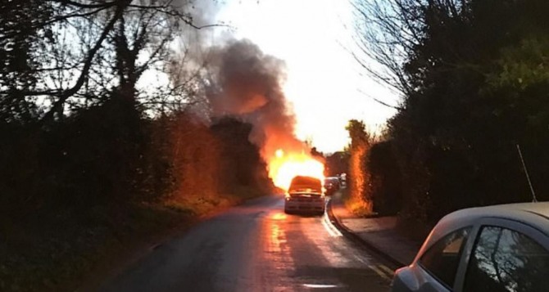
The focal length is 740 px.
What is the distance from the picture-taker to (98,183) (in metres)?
20.5

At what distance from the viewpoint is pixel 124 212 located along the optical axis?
2231 centimetres

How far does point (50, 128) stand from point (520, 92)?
1105 centimetres

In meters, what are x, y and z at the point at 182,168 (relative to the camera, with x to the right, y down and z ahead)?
(-4.28, 1.03, 34.62)

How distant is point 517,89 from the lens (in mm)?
10914

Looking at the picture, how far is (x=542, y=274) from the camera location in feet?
10.9

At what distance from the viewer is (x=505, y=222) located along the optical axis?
372 centimetres

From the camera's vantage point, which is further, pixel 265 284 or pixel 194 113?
pixel 194 113

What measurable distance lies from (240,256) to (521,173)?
233 inches

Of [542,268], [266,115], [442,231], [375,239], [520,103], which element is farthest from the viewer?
[266,115]

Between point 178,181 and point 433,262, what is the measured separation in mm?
29589

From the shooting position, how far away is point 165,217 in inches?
1012

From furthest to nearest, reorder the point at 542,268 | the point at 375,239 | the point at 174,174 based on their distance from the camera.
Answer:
the point at 174,174 > the point at 375,239 > the point at 542,268

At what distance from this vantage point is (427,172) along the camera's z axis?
745 inches

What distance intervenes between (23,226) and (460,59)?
8.67 meters

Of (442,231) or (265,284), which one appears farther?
(265,284)

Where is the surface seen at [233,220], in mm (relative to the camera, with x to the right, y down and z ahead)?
(-1543, 2837, 28344)

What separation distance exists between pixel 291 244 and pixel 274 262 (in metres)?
3.96

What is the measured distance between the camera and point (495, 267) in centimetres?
376

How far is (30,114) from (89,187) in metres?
6.00

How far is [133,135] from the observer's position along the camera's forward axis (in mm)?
20797

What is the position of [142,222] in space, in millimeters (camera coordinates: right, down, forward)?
(-4000, 2318, 22656)

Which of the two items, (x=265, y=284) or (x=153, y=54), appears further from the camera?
(x=153, y=54)
